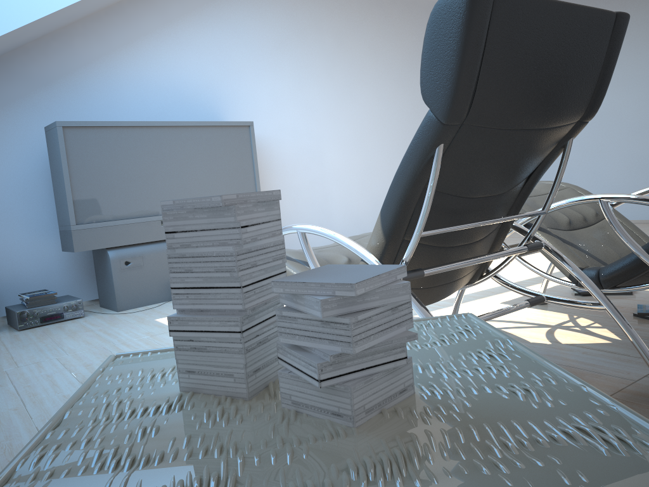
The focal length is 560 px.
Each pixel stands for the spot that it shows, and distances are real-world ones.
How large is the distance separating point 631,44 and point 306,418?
7.29 metres

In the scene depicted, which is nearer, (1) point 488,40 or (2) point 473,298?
(1) point 488,40

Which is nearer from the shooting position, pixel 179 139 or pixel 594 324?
pixel 594 324

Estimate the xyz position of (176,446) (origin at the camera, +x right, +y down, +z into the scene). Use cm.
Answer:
(-18, 24, 67)

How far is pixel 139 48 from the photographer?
4.90 m

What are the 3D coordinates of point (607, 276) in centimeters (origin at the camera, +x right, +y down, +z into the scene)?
(109, 13, 217)

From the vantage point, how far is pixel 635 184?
22.0 ft

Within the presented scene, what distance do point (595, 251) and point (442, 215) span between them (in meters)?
1.06

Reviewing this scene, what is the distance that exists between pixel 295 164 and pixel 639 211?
13.7 feet

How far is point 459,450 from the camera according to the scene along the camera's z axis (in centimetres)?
60

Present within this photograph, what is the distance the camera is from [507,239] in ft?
21.1

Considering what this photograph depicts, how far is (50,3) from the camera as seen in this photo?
386 centimetres

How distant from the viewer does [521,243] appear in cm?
210

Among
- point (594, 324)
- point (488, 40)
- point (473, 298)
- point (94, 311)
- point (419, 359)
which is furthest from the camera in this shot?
point (94, 311)

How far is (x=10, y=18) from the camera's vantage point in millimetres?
3726

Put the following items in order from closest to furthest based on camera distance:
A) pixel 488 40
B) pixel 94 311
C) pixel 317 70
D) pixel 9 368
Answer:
pixel 488 40 → pixel 9 368 → pixel 94 311 → pixel 317 70

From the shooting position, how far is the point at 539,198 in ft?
9.09

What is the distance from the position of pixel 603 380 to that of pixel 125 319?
3.09 meters

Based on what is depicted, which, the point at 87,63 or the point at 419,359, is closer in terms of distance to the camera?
the point at 419,359

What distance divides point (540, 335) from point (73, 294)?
367 centimetres

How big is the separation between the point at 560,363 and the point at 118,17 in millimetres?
4408

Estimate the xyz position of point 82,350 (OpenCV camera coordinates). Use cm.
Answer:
(-138, 61, 321)

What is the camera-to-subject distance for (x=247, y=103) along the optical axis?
5.51 meters
